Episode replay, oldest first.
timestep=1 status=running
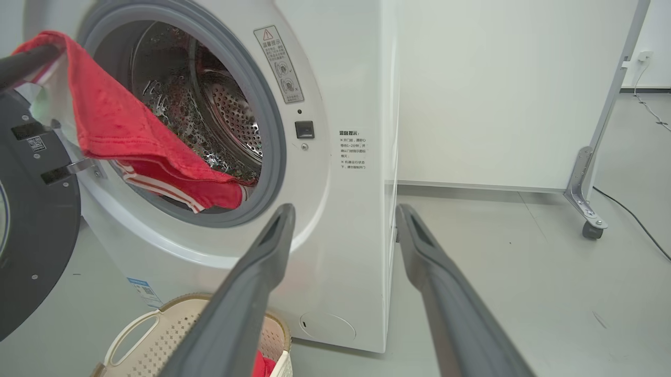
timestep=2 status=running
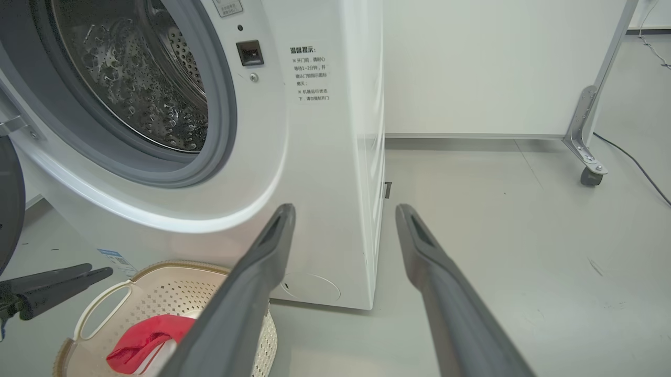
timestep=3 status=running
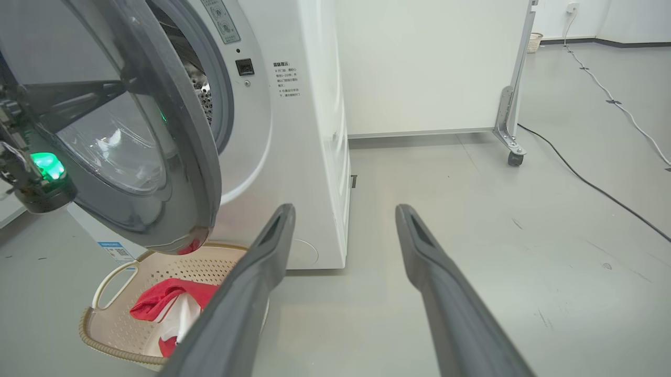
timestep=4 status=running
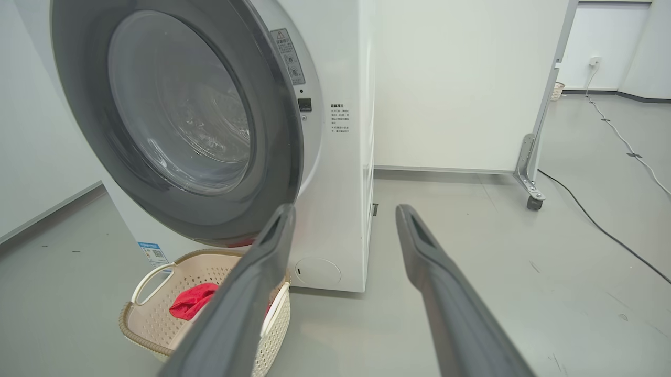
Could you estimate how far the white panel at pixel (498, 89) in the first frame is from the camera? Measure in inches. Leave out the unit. 28.6
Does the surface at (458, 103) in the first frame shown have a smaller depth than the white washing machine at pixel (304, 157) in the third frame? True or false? false
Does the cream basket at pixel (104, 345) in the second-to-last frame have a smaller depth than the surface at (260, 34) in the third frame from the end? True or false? false
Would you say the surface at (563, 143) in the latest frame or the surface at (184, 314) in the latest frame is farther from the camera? surface at (563, 143) in the latest frame
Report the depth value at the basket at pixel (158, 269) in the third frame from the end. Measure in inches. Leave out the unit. 18.5
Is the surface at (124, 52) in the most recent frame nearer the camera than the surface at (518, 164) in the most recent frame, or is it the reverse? surface at (124, 52) in the most recent frame
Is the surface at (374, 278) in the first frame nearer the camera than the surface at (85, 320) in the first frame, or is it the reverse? surface at (374, 278) in the first frame
